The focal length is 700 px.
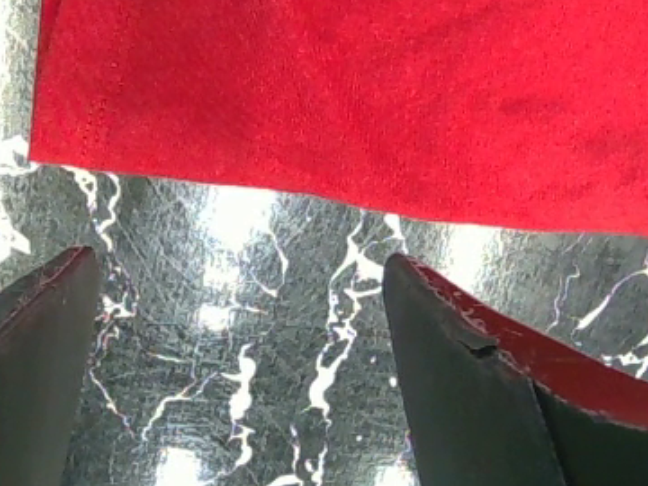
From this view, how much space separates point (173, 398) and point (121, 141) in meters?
0.11

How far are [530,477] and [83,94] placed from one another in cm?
18.3

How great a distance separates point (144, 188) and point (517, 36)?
0.14 metres

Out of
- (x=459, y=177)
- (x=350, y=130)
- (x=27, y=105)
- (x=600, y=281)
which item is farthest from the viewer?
(x=600, y=281)

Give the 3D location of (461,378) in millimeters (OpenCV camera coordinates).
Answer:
(19, 19, 104)

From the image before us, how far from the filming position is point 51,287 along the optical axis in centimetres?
11.2

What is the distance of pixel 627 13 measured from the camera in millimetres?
258

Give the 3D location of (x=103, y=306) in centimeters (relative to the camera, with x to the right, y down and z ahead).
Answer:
(-8.2, 2.4, 25.8)

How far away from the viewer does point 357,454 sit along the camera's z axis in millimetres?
316

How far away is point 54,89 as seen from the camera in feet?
0.70

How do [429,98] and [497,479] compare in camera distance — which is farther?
[429,98]

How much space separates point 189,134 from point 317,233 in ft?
0.21

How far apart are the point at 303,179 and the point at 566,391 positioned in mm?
175

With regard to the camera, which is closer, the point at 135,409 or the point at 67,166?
the point at 67,166

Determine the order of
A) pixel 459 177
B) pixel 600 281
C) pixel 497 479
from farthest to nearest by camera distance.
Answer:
pixel 600 281 > pixel 459 177 > pixel 497 479

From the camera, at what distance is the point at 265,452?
304 mm

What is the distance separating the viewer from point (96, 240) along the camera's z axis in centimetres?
24.7

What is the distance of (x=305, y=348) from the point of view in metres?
0.29

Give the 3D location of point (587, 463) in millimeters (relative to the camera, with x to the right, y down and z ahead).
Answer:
(24, 20, 69)

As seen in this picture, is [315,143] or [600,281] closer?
[315,143]

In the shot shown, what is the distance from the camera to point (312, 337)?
0.29 meters

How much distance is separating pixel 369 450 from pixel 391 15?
7.30 inches

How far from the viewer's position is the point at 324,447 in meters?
0.31
